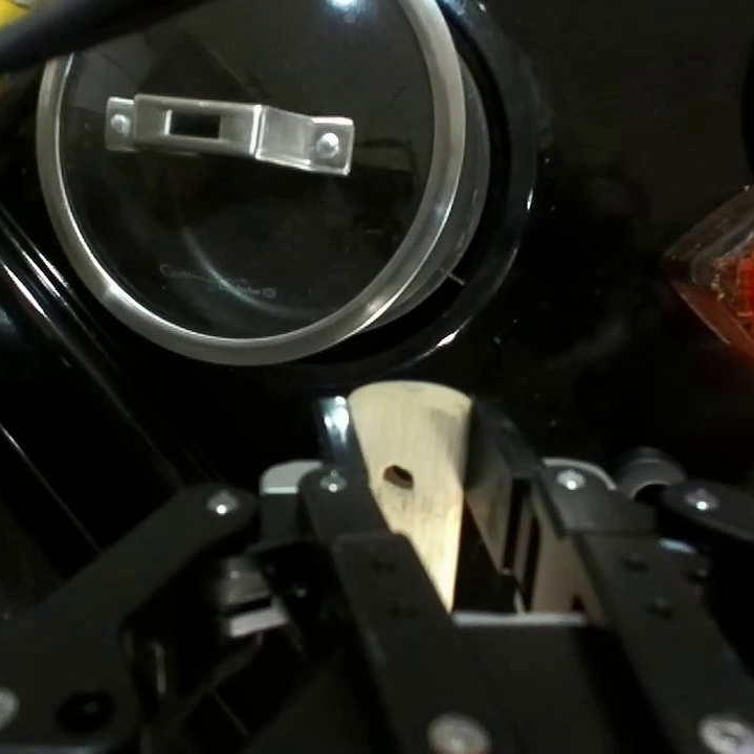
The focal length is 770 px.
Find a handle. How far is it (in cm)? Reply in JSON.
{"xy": [169, 124], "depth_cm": 26.8}
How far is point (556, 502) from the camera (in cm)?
12.1
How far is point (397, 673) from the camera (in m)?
0.076
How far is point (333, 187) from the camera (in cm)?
40.2
